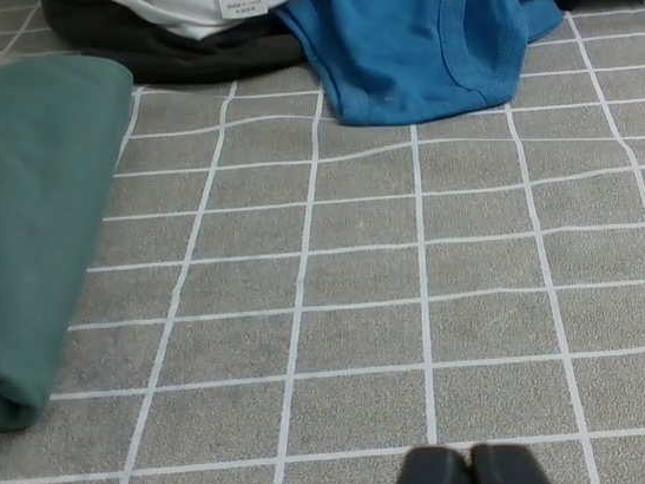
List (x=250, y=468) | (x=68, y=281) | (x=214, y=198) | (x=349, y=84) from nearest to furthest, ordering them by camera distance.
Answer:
1. (x=250, y=468)
2. (x=68, y=281)
3. (x=214, y=198)
4. (x=349, y=84)

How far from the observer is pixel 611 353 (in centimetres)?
36.1

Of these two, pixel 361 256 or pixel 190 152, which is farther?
pixel 190 152

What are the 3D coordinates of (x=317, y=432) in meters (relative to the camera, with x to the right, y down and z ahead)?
(-0.001, 0.062, 0.351)

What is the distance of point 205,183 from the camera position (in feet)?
1.63

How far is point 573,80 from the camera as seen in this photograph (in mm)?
538

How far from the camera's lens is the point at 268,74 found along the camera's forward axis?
58.8cm

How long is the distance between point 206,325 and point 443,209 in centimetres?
11.5

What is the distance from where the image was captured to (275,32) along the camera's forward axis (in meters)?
0.59

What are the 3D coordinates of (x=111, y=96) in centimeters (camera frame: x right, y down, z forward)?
(-9.6, -6.7, 50.6)

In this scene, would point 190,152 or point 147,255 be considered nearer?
point 147,255

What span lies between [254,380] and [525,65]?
0.27 metres

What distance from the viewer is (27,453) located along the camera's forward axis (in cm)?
36.2

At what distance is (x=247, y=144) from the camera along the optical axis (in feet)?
1.72

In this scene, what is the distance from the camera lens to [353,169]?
0.49 metres

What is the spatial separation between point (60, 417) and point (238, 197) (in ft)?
0.47

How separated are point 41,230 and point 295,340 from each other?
104 mm

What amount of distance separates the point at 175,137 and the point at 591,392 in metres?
0.27

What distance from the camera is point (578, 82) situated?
1.761 ft

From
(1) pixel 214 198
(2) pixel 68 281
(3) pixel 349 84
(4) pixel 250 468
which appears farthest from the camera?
(3) pixel 349 84

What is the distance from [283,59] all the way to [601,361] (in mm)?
294

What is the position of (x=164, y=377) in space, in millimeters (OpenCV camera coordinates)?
(-55, 48, 385)

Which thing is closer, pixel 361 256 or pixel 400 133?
pixel 361 256
